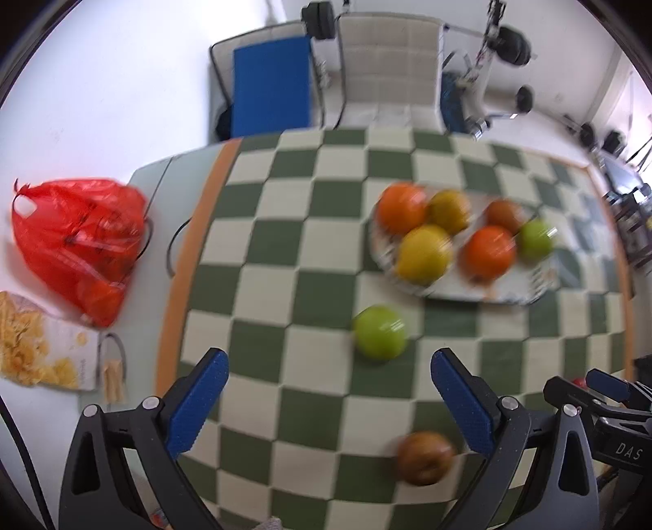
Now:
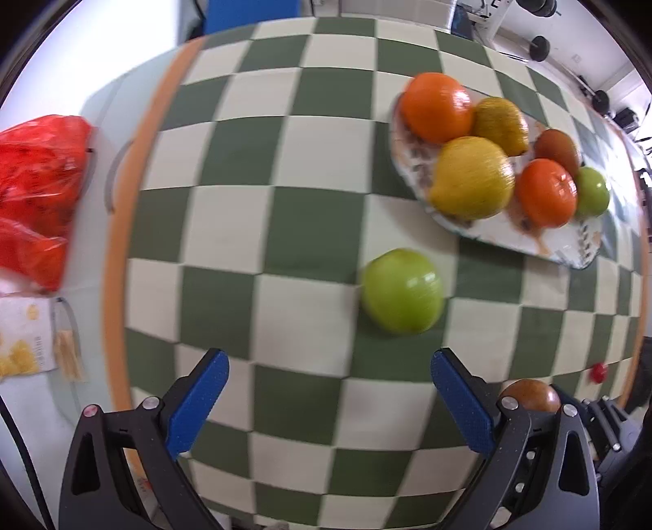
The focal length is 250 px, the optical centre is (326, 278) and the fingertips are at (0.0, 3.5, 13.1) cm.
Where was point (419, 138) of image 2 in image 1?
[391, 232]
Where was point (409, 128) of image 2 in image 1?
[382, 227]
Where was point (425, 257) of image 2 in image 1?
[394, 310]
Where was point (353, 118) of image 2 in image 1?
[349, 218]
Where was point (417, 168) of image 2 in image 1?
[392, 251]
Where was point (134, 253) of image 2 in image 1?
[193, 307]
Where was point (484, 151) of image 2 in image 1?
[426, 237]
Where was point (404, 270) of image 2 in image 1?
[377, 319]
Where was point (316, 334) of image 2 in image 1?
[326, 365]
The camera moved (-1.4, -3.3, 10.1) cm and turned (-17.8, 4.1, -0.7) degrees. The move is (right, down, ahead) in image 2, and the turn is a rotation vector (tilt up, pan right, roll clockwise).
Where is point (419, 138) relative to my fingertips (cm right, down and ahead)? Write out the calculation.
Same point in image 1: (391, 232)
Lens distortion: too large to triangulate
Estimated depth ≈ 16.8 cm
Right of the camera ≈ 7.5 cm
Down from the camera ≈ -11.2 cm
From the fingertips = (right, down, depth) − fingertips = (7.5, -11.2, 16.8) − (0.0, 3.5, 13.1) = (7.5, -14.7, 3.7) cm
Between the fingers? no
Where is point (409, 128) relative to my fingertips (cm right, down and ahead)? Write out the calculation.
Same point in image 1: (382, 227)
Lens distortion: too large to triangulate
Estimated depth ≈ 16.4 cm
Right of the camera ≈ 6.5 cm
Down from the camera ≈ -11.8 cm
From the fingertips = (right, down, depth) − fingertips = (6.5, -11.8, 16.4) − (0.0, 3.5, 13.1) = (6.5, -15.3, 3.3) cm
Between the fingers? no
